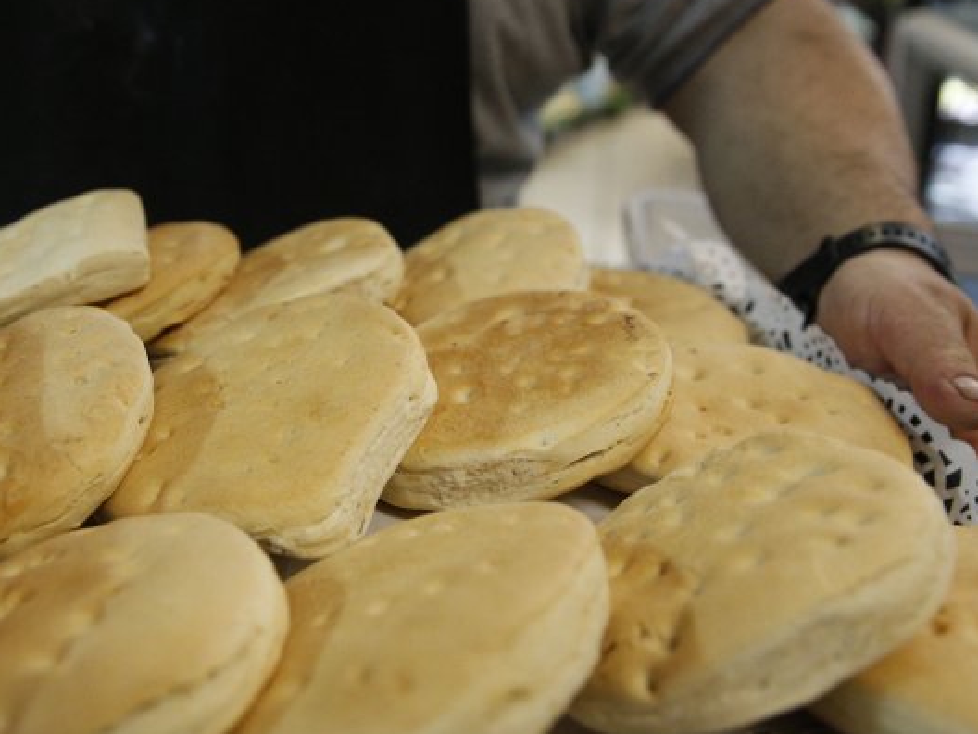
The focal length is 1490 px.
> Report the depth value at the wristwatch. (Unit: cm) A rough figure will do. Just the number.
57
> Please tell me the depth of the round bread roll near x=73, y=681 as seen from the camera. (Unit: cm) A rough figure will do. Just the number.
35
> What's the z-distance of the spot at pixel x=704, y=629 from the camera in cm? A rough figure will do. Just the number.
37
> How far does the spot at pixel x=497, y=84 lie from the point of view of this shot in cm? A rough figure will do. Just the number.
71
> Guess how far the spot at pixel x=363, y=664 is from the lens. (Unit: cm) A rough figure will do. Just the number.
36
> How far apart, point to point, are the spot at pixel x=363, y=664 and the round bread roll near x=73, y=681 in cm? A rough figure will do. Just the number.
7
